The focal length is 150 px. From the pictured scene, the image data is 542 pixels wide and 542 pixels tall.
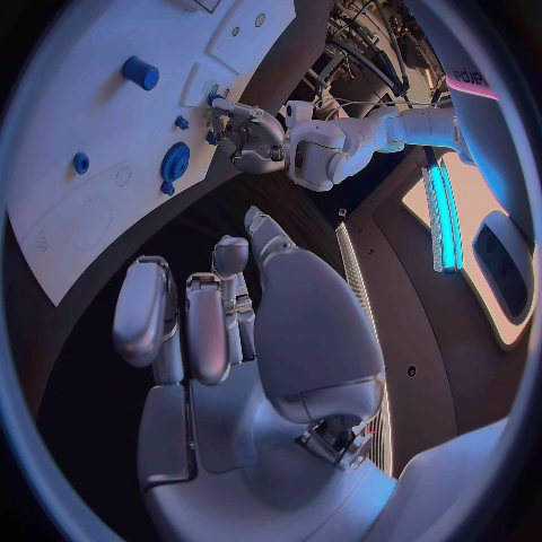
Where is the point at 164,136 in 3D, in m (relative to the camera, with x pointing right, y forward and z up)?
(-0.141, 0.151, 0.150)

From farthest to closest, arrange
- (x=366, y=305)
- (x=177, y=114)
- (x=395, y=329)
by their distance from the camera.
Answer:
(x=366, y=305) → (x=395, y=329) → (x=177, y=114)

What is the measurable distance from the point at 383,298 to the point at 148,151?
6.365 feet

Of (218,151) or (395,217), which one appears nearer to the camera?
(218,151)

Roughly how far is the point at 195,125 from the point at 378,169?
3.185 m

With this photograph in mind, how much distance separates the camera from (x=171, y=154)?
0.180 metres

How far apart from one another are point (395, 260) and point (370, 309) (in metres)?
0.580

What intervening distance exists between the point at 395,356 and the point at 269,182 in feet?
6.759

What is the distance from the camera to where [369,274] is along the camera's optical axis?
65.68 inches

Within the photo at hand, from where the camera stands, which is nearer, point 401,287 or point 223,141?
point 223,141

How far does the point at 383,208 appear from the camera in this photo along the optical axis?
6.235 ft

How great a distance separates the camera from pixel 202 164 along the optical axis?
0.307 meters

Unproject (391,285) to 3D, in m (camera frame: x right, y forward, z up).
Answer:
(1.393, 1.354, -0.124)

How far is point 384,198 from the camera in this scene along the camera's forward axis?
1962mm

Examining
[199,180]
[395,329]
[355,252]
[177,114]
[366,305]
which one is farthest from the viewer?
[355,252]

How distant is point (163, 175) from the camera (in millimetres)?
194

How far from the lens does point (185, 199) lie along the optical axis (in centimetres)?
35.7

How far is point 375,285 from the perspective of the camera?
1535 mm

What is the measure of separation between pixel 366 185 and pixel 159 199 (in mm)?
3151

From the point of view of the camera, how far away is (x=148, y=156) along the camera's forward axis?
147 millimetres

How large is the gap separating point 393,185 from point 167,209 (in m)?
3.026

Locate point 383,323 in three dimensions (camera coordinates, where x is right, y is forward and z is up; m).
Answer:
(1.206, 1.257, -0.431)

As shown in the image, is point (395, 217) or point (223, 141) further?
point (395, 217)
